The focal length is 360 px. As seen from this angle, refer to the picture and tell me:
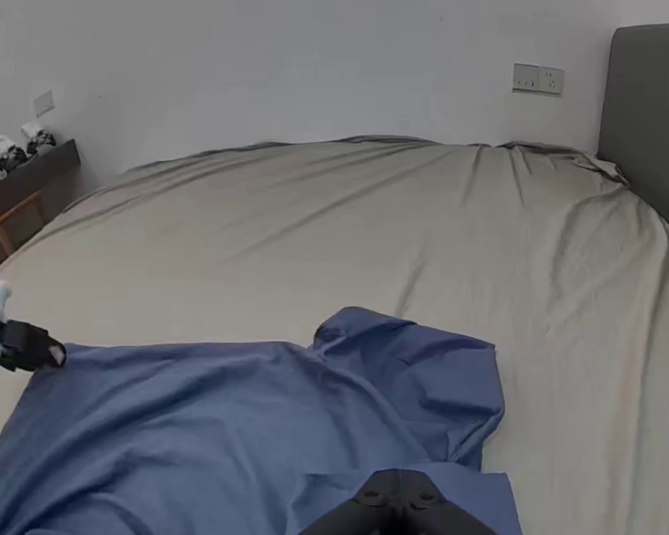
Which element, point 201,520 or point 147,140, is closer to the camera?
point 201,520

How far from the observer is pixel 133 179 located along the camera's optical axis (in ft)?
4.267

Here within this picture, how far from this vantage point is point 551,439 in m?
0.259

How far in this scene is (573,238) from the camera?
21.89 inches

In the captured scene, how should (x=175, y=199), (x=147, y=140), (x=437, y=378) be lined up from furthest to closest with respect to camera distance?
(x=147, y=140) → (x=175, y=199) → (x=437, y=378)

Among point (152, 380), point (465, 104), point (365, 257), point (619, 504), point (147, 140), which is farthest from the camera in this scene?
point (147, 140)

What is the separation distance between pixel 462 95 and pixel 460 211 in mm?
676

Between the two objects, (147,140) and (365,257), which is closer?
(365,257)

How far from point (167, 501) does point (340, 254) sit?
1.393ft

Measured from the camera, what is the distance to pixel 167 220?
2.747 ft

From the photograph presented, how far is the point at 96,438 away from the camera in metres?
0.324

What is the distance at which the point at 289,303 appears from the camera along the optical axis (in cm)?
48.6

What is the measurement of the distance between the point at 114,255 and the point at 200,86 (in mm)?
865

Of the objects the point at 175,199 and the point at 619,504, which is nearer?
the point at 619,504

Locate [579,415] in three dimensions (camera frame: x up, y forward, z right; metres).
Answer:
(-0.139, 0.271, 0.234)

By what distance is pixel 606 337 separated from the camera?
0.350 meters

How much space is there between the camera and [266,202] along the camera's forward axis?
2.717ft

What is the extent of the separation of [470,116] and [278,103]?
0.682m

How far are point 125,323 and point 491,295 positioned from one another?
0.538 metres

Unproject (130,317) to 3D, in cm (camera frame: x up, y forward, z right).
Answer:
(-6.5, 51.4, -32.3)

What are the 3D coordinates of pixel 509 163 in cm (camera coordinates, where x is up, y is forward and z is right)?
(32.3, 96.0, 49.7)

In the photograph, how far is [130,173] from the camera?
1.428 m

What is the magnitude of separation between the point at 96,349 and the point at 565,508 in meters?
0.601
